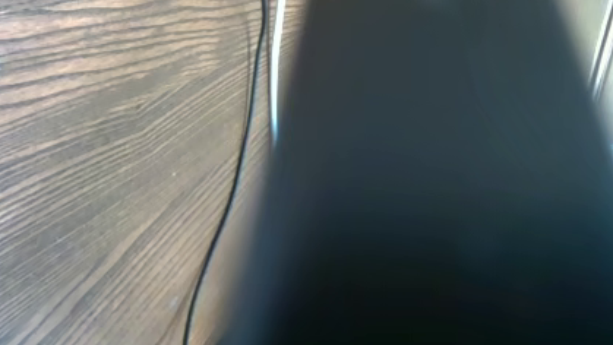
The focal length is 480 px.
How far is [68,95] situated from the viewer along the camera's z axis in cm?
29.2

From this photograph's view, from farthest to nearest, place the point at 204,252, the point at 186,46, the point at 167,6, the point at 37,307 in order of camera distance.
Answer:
the point at 204,252 > the point at 186,46 > the point at 167,6 > the point at 37,307

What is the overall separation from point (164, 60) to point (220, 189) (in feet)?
0.498

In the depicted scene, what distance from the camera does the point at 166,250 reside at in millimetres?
412

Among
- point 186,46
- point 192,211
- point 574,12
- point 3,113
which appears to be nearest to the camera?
point 3,113

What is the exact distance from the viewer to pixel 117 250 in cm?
35.6

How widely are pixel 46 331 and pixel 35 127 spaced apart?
0.408ft

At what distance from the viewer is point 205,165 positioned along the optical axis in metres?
0.446

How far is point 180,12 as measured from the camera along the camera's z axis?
14.74 inches

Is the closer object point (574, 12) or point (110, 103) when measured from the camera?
point (110, 103)

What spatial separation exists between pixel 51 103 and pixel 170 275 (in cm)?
19.1

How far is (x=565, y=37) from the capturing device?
0.797 metres

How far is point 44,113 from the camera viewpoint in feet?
0.917

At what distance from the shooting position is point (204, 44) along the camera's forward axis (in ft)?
1.348

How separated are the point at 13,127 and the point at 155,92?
113mm

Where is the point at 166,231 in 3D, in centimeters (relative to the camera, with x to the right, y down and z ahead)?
(-11.4, 4.9, 40.8)

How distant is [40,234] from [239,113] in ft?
0.774

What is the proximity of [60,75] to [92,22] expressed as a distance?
0.128ft

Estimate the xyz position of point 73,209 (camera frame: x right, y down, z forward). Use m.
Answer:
(-0.141, 0.023, 0.310)

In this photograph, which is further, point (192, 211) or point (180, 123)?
point (192, 211)

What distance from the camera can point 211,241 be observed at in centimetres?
48.3

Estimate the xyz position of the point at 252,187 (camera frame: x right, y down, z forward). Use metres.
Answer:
(-0.059, 0.017, 0.548)

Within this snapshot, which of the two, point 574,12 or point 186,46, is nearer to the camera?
point 186,46
